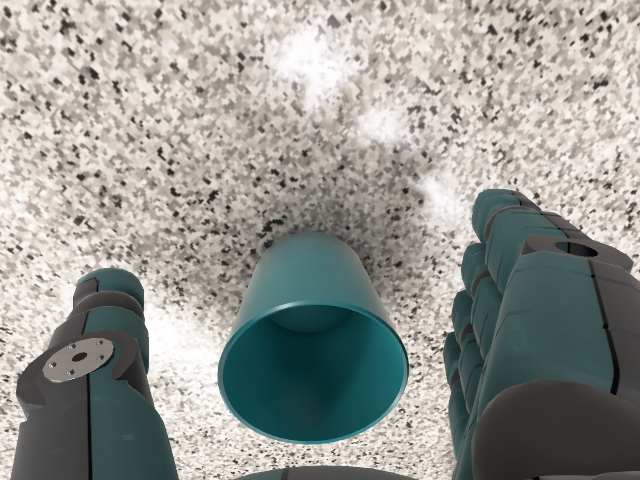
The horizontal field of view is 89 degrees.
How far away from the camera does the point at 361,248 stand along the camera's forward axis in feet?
0.750

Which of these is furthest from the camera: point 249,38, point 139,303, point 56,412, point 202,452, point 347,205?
point 202,452

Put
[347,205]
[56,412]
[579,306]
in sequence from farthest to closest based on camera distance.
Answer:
[347,205] > [56,412] > [579,306]

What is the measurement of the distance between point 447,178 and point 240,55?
144 millimetres

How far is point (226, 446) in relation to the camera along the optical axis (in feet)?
0.988

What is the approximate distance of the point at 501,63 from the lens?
0.187 meters

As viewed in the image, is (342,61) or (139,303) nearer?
(139,303)

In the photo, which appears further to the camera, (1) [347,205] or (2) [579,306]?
(1) [347,205]

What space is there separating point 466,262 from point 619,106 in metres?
0.149

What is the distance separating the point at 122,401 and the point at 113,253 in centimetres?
15.9

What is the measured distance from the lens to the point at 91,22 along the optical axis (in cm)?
16.9

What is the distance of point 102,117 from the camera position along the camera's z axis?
0.612 ft

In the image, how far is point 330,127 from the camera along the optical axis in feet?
0.642

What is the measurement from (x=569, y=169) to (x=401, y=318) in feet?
0.498

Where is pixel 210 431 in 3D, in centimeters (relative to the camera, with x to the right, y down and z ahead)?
(-9.8, 17.1, 29.2)

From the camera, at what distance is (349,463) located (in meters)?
0.321

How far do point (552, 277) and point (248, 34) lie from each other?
18.0 centimetres

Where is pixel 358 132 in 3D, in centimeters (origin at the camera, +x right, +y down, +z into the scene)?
(2.3, -6.5, 19.8)

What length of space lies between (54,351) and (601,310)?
14.7 centimetres

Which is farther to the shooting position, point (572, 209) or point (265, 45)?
point (572, 209)

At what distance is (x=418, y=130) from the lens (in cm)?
19.9

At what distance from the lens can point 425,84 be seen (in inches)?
7.45

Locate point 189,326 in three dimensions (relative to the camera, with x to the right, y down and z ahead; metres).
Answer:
(-0.098, 0.065, 0.247)
